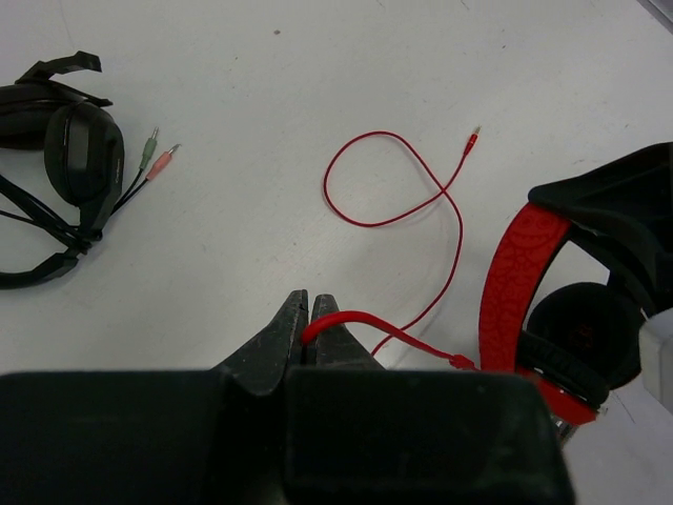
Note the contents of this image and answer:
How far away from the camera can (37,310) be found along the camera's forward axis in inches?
14.87

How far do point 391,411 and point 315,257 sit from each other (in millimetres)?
386

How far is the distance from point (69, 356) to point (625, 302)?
0.476 metres

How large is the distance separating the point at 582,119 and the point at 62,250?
58.0 cm

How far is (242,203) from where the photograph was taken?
1.371ft

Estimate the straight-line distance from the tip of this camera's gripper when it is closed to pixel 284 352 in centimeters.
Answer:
5.9

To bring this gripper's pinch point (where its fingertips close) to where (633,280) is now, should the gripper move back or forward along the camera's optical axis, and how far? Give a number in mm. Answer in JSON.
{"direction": "forward", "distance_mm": 62}

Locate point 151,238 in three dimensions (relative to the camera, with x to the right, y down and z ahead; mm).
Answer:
(-172, -18, 401)

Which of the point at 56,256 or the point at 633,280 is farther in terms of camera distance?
the point at 56,256

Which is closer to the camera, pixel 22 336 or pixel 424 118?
pixel 22 336

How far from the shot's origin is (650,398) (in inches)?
17.04

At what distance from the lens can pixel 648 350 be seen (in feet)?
0.467

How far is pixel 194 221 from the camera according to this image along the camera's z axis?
0.409 meters

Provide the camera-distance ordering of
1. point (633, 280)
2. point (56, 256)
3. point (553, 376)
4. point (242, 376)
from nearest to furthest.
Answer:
point (242, 376) < point (633, 280) < point (553, 376) < point (56, 256)

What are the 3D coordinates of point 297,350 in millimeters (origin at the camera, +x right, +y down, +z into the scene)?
(-7, 21, 94)

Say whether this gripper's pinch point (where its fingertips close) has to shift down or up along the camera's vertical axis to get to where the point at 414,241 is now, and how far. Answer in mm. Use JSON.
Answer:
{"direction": "up", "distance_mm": 33}

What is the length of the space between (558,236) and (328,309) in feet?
0.609

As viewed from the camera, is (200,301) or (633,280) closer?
(633,280)

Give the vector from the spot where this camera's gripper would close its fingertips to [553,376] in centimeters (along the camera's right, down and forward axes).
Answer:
(16.2, 6.6, 13.5)

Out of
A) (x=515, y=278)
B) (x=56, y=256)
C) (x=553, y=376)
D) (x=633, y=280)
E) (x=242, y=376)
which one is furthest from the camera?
(x=56, y=256)

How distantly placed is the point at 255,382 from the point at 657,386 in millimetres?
152

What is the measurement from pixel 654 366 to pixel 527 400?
149 millimetres

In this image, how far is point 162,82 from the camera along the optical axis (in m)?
0.429

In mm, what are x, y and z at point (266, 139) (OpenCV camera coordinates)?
(-65, -123, 432)

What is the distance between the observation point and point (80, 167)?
1.117 ft

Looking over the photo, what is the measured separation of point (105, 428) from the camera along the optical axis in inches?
1.26

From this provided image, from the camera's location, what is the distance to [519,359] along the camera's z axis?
0.946ft
